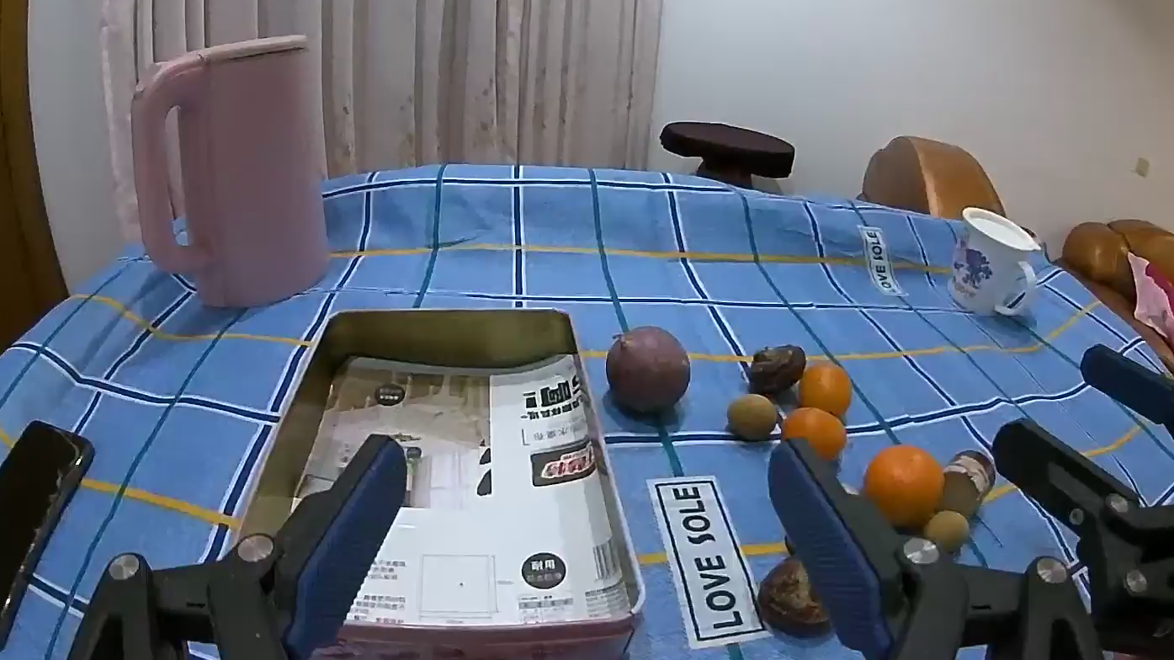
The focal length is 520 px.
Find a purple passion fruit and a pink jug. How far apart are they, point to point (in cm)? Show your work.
Purple passion fruit: at (647, 369), depth ≈ 28.2 cm
Pink jug: at (239, 172), depth ≈ 32.8 cm
Difference across the image ≈ 33.2 cm
Depth difference = 32.8 - 28.2 = 4.6 cm
Straight-line distance = √(difference across the image² + depth difference²) = √(33.2² + 4.6²) = 33.5 cm
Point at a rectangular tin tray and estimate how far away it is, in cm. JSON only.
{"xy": [310, 378], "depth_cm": 24.8}
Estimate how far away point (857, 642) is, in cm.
6.2
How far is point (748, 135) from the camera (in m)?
2.299
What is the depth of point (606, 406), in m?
0.308
